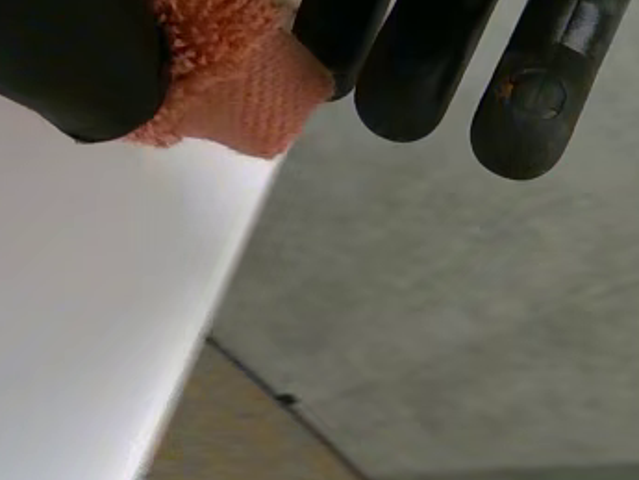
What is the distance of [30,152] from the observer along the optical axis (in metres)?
0.191

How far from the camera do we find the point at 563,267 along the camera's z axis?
35.39 inches

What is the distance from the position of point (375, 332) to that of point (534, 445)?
0.312m

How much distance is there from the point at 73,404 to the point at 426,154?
2.265 ft

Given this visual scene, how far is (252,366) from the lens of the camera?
3.842 feet

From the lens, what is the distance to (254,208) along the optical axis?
10.03 inches

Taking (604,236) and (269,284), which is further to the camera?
(269,284)

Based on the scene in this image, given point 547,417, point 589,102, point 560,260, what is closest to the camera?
point 589,102

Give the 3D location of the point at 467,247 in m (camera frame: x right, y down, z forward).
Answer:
(0.181, 0.007, 0.910)

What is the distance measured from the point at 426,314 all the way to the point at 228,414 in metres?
0.350

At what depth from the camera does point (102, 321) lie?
19.4 cm

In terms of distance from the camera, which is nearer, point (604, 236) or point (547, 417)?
point (604, 236)

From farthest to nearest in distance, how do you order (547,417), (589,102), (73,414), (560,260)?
1. (547,417)
2. (560,260)
3. (589,102)
4. (73,414)

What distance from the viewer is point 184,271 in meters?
0.222

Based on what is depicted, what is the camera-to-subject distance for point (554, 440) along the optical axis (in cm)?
111.9

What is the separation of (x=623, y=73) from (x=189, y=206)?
0.614 metres

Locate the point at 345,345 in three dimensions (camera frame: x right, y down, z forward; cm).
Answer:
(3.7, 15.1, 108.8)

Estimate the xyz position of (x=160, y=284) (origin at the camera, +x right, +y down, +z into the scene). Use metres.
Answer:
(-0.046, 0.013, 0.213)

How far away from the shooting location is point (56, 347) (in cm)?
18.2

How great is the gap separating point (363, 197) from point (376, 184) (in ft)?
0.089

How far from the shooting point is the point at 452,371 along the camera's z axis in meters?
1.072

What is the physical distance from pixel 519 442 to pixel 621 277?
1.201 ft

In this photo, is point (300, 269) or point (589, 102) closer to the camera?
point (589, 102)
